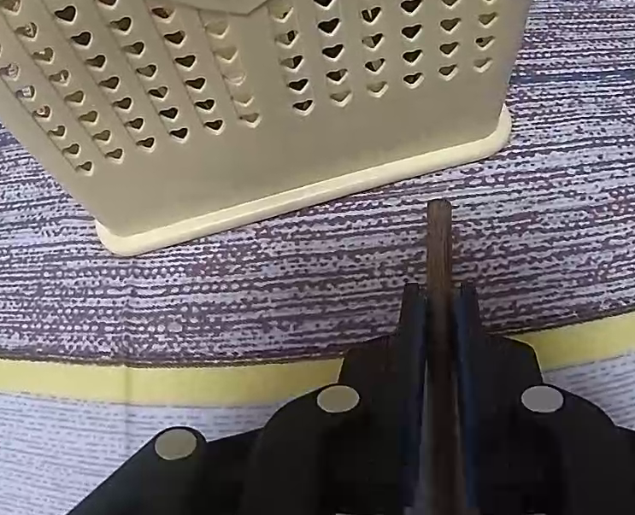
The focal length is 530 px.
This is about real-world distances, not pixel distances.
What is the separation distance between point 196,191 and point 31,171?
0.086 metres

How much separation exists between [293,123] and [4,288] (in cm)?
11.6

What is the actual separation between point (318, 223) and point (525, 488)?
3.74 inches

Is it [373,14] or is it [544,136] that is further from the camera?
[544,136]

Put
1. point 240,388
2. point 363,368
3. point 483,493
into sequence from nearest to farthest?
point 483,493 < point 363,368 < point 240,388

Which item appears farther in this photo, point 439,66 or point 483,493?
point 439,66

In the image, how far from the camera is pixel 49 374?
140 millimetres

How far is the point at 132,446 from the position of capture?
12.8cm

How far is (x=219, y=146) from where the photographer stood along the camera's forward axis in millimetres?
123

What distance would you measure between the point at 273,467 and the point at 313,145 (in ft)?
0.271

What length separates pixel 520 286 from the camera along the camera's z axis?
129 mm

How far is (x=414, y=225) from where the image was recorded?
0.142 m

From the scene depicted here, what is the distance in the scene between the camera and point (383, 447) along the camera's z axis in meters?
0.079

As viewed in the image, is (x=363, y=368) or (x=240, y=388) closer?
(x=363, y=368)

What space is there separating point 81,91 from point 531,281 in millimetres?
117

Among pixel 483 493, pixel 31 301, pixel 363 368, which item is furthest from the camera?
pixel 31 301

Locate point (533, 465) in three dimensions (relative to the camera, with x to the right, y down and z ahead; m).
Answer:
(0.030, 0.033, 0.071)

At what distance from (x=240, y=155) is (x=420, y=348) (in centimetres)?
6.5

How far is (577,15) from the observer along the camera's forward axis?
0.167 m

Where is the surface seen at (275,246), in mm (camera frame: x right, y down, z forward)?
(-12, -3, 146)

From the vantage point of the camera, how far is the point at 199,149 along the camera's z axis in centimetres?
12.2

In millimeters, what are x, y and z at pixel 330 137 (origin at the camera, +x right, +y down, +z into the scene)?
(3, -30, 129)

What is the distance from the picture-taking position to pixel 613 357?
0.115 m
